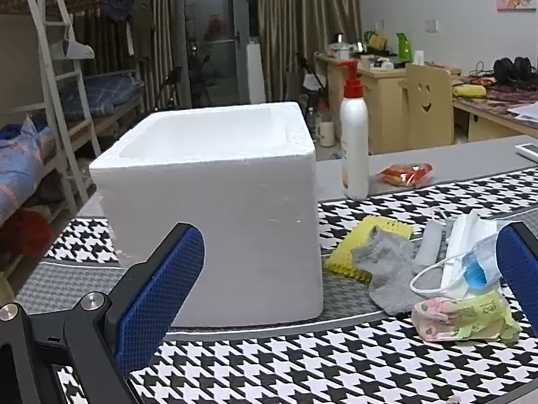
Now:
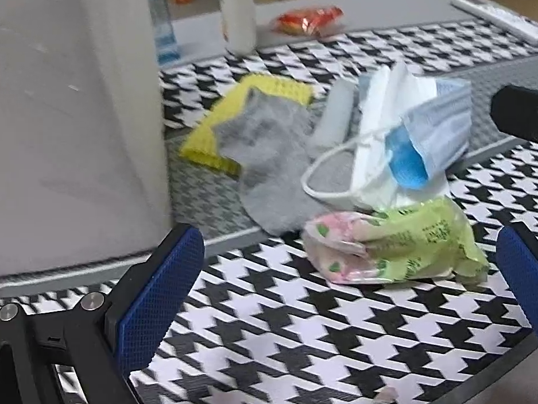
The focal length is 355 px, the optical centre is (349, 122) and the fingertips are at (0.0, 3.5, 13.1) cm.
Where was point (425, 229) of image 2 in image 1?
[482, 305]
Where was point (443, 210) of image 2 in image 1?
[493, 296]
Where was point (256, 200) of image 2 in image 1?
[380, 295]
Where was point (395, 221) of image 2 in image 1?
[466, 301]
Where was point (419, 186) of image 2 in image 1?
[481, 288]
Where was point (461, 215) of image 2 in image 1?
[504, 301]
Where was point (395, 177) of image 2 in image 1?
[467, 282]
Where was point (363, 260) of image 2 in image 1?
[446, 325]
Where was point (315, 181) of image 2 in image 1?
[418, 285]
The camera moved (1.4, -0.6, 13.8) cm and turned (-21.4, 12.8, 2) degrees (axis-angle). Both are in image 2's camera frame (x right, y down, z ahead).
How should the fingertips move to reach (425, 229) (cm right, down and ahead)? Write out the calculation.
Match in image 1: (482, 305)
Lens distortion: too large to triangulate
Estimated depth ≈ 14.7 cm
Right of the camera ≈ 3.3 cm
Down from the camera ≈ 4.7 cm
Offset = (right, down, depth) - fingertips = (3.3, 4.7, 14.7) - (0.0, 3.5, 13.1) = (3.3, 1.2, 1.6) cm
Between the fingers? maybe
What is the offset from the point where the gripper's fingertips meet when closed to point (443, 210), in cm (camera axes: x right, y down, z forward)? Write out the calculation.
Match in image 1: (493, 296)
Lens distortion: too large to triangulate
Estimated depth ≈ 15.1 cm
Right of the camera ≈ 4.2 cm
Down from the camera ≈ 3.9 cm
Offset = (right, down, depth) - fingertips = (4.2, 3.9, 15.1) - (0.0, 3.5, 13.1) = (4.2, 0.4, 2.0) cm
Between the fingers? no
